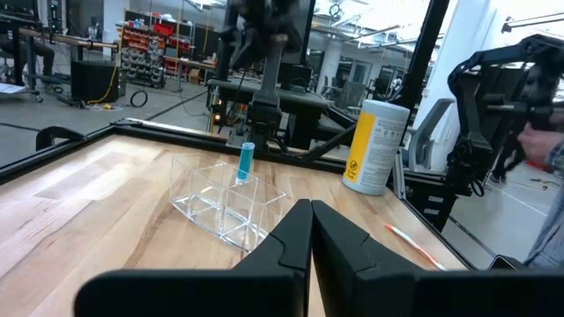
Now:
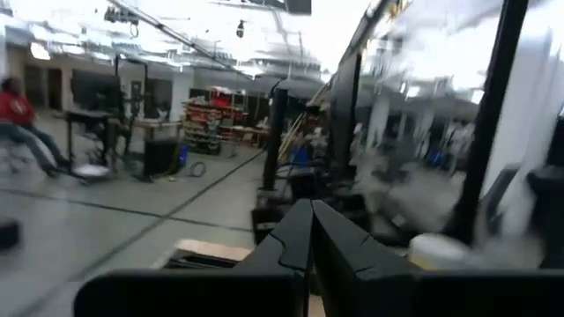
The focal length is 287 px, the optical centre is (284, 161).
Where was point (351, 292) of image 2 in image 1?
on the gripper
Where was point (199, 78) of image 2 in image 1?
[137, 1]
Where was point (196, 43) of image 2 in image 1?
out of view
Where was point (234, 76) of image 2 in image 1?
[179, 2]
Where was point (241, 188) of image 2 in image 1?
[186, 121]
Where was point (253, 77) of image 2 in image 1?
[201, 6]
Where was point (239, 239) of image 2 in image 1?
hidden
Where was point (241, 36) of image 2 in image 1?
out of view
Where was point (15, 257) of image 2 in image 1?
out of view
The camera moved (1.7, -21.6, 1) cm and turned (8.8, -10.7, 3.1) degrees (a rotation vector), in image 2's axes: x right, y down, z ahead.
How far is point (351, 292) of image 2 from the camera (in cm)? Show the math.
Same point in image 1: it moves with the camera, so can't triangulate
Depth: about 6.2 cm
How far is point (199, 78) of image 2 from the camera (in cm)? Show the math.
Same point in image 1: (137, 1)
Lens distortion: small
Without the rotation = (137, 1) rotated by (-8.8, 10.7, -3.1) degrees = (200, 69)
Shift in y = 69 - 78 = -9 px, too small to triangulate
Depth: about 434.1 cm
